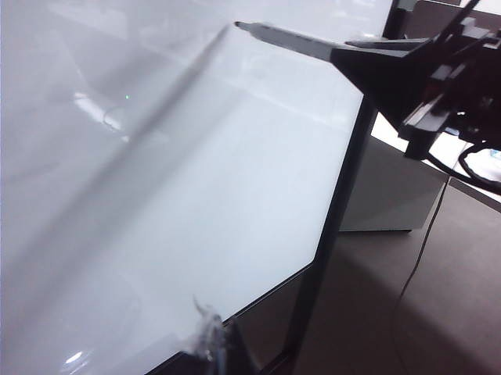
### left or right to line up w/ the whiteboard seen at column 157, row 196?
left

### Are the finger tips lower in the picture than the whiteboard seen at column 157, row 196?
yes

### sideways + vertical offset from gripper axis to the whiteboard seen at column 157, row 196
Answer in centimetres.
left 9.6 cm, then down 10.5 cm

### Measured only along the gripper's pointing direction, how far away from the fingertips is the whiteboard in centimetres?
25.0 cm

